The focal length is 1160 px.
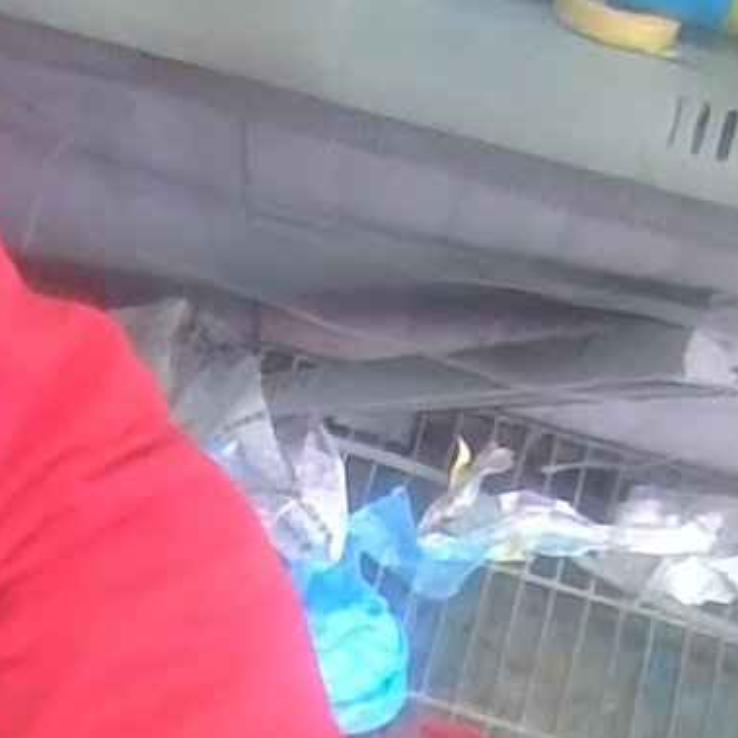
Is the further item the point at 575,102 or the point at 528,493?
the point at 528,493

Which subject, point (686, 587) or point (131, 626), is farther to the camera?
point (686, 587)

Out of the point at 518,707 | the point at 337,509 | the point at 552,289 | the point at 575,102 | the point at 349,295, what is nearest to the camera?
the point at 575,102

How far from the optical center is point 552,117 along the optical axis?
62.3 centimetres

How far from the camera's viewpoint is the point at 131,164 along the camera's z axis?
1.069m

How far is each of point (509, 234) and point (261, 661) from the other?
2.271ft

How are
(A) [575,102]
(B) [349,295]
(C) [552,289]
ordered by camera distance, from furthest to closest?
(B) [349,295] > (C) [552,289] > (A) [575,102]

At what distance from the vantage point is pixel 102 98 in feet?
3.138

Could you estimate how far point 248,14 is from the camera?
25.59 inches

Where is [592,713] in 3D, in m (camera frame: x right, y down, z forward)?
(0.294, 0.454, 1.587)

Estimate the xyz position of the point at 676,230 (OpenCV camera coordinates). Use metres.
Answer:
(0.225, -0.102, 0.865)

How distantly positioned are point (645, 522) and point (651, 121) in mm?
906

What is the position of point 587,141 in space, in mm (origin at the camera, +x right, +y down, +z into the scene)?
(116, -122, 621)

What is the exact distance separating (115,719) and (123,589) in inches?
1.28

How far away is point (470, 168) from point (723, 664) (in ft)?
3.192

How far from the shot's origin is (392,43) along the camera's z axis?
0.660 metres

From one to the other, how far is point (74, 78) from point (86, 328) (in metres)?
0.645

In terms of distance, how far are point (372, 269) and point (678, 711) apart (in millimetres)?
841

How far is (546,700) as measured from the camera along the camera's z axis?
1.592m

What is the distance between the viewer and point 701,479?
145.2 cm

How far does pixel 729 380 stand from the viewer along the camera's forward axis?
103.2 cm

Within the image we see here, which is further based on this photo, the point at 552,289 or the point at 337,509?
the point at 337,509

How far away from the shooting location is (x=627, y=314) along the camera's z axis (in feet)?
3.439
